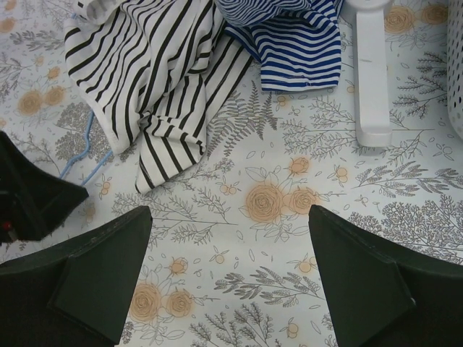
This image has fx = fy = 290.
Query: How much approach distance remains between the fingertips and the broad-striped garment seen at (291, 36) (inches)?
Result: 9.8
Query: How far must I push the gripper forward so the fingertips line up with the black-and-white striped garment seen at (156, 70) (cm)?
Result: 21.1
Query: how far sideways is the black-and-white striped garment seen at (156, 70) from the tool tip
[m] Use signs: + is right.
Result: -0.083
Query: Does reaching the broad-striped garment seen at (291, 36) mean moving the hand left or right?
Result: right
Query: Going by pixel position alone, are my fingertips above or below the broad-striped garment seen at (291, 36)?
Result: below
